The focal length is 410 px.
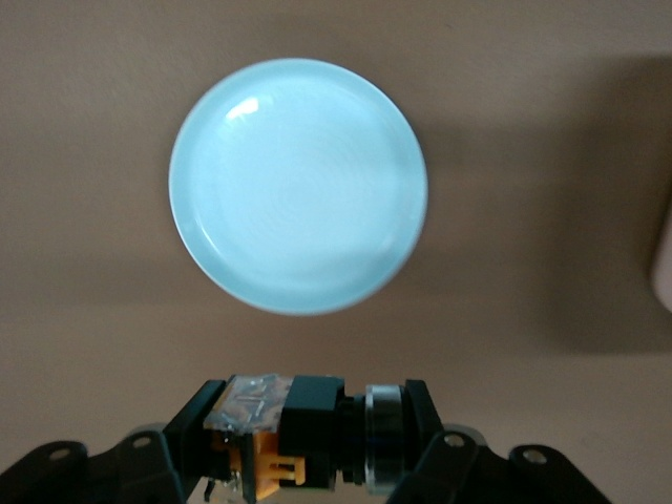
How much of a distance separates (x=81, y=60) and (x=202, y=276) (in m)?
0.17

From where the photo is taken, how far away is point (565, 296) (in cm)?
36.1

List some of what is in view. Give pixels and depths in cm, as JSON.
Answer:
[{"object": "empty light-blue plate", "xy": [299, 184], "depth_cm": 30.6}, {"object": "orange switch", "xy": [315, 415], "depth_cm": 12.5}]

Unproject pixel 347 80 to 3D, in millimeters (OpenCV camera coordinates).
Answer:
(5, -120, 276)

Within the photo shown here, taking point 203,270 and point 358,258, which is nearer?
point 203,270

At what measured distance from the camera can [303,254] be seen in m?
0.33

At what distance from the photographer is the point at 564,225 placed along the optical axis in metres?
0.34

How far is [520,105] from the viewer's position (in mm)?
302

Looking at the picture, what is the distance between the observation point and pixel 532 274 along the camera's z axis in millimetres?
351

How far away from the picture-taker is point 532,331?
37.1 cm

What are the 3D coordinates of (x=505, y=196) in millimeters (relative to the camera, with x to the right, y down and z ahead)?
(133, -48, 325)

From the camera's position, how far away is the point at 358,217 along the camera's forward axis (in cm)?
31.7

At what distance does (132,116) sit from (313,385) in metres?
0.25

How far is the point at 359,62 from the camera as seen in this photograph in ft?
0.94

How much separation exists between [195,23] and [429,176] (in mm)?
197

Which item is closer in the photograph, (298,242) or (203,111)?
(203,111)

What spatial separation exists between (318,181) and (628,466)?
454 mm

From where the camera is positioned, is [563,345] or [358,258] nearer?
[358,258]
